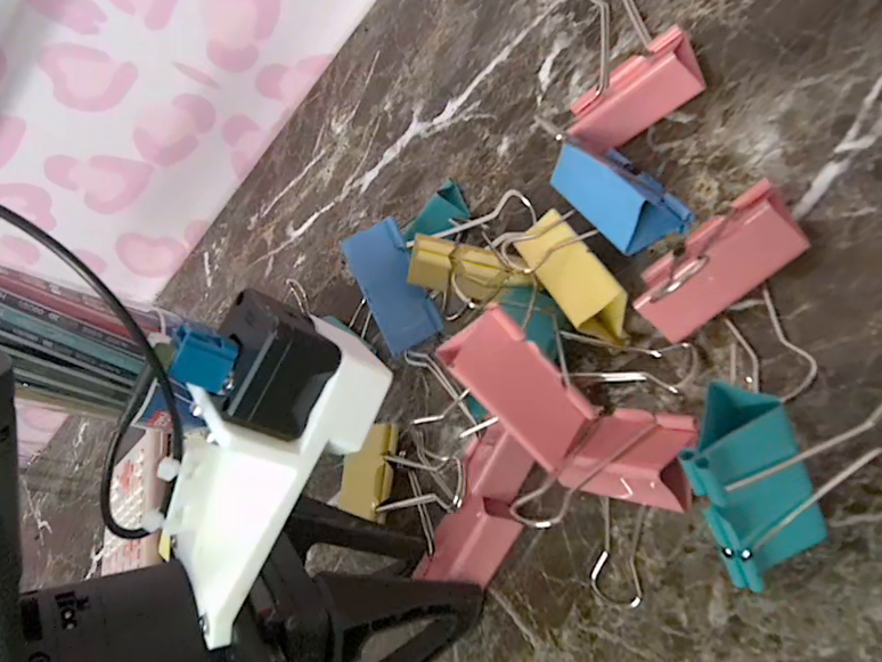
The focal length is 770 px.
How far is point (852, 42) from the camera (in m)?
0.238
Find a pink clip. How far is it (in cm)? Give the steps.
Location: (749, 239)
Opposite edges: (646, 317), (789, 212)
Span in the image = √((789 - 646)² + (317 - 212)²) = 177 px
Actual span ≈ 5.2 cm
Depth = focal length · actual span / span in the image = 770 · 5.2 / 177 = 22.6 cm
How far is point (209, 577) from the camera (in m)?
0.236
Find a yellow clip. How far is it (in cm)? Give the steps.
Location: (552, 250)
Opposite edges: (534, 229), (625, 338)
Span in the image = √((625 - 534)² + (338 - 229)²) = 142 px
Actual span ≈ 5.2 cm
Depth = focal length · actual span / span in the image = 770 · 5.2 / 142 = 28.2 cm
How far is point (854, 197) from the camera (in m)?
0.226
